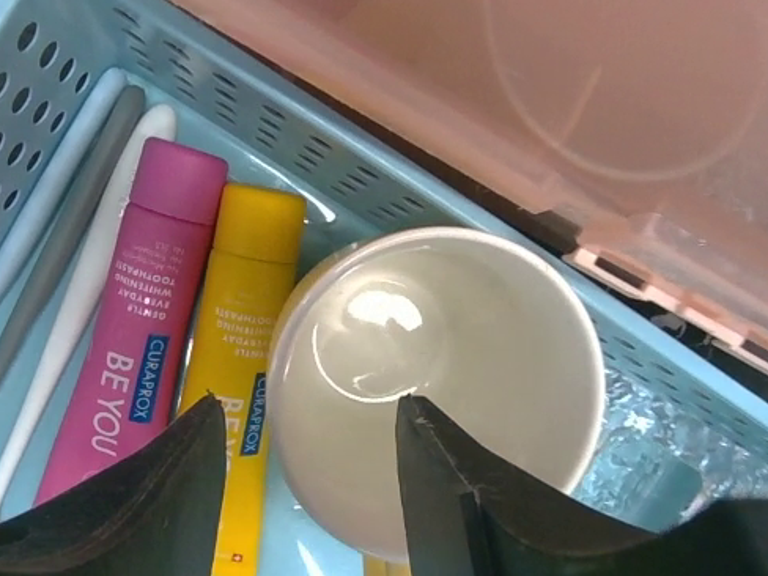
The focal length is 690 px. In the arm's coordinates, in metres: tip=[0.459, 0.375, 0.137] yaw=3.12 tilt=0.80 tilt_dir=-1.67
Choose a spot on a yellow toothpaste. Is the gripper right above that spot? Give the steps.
Yellow toothpaste: pixel (262, 213)
Going straight down, the gripper lands at: (288, 346)
Gap right in the picture ≈ -0.009 m
Gap up in the picture ≈ 0.047 m
Picture right, in the arm's axes = (cos(yaw), sin(yaw)) = (cos(3.12), sin(3.12)) = (-1.000, 0.022)
Picture up, in the arm's axes = (-sin(yaw), cos(yaw)) = (-0.022, -1.000)
Move = gap right × picture right + gap up × picture up = -0.009 × (-1.000, 0.022) + 0.047 × (-0.022, -1.000) = (0.008, -0.047) m
Goal = tip + move = (0.459, 0.375) + (0.008, -0.047) = (0.467, 0.328) m
Length of the move = √(0.008² + (-0.047)²) = 0.048 m
Lined up (within 0.02 m)? 0.048 ≥ 0.02, so no
